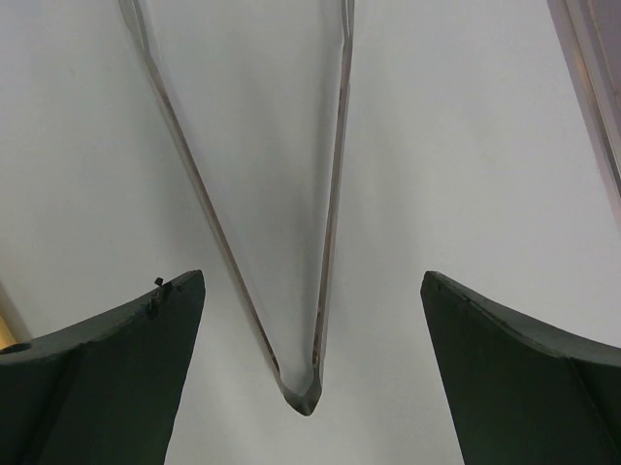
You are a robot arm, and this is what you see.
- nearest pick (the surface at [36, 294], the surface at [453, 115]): the surface at [36, 294]
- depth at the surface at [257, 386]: 0.224 meters
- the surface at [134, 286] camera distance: 0.213 meters
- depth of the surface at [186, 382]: 0.218 meters
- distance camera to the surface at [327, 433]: 0.230 meters
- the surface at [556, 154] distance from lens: 0.252 meters
